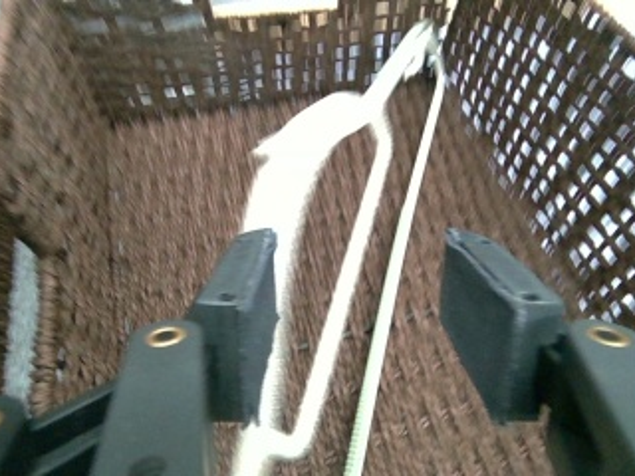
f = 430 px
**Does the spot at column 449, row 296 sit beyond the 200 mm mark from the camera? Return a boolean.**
false

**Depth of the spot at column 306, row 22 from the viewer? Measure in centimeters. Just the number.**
27.5

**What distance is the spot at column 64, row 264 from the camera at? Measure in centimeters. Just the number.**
17.8

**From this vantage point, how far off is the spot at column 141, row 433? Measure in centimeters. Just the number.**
5.0

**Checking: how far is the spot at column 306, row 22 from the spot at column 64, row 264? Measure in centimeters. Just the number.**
20.3

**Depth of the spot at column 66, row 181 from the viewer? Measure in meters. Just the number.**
0.195

